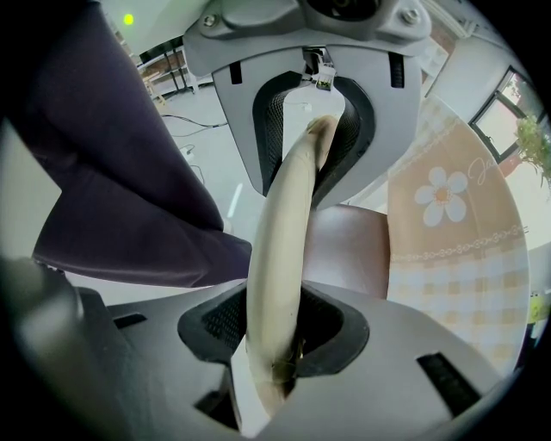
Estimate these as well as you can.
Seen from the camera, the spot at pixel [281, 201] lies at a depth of 8.6 cm.
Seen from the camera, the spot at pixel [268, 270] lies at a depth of 7.6 cm.
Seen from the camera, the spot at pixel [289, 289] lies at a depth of 7.4 cm.
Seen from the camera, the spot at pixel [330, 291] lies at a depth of 8.1 cm.
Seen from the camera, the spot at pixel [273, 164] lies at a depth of 10.0 cm.
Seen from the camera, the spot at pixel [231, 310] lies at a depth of 7.1 cm.
